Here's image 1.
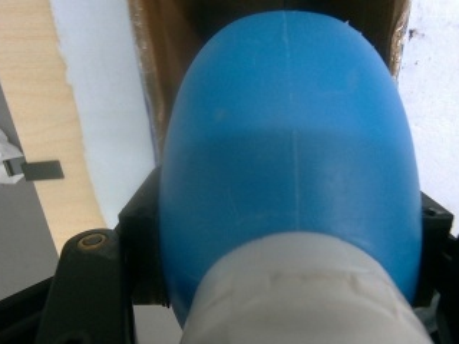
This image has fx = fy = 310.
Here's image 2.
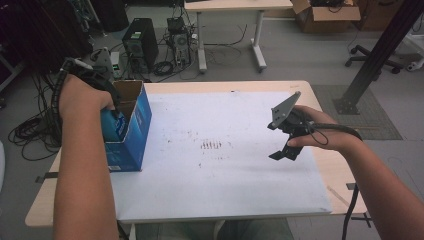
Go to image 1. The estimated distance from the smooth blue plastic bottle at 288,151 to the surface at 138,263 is 0.05 m.
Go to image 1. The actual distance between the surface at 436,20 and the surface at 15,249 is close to 1.45 m.
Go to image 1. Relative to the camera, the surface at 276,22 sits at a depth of 0.08 m.
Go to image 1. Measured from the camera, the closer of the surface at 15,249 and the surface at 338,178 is the surface at 338,178.
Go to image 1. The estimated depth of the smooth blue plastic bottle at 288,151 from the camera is 0.07 m.
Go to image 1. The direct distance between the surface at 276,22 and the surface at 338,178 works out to 0.04 m.
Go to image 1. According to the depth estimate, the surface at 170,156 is 0.08 m from the camera.
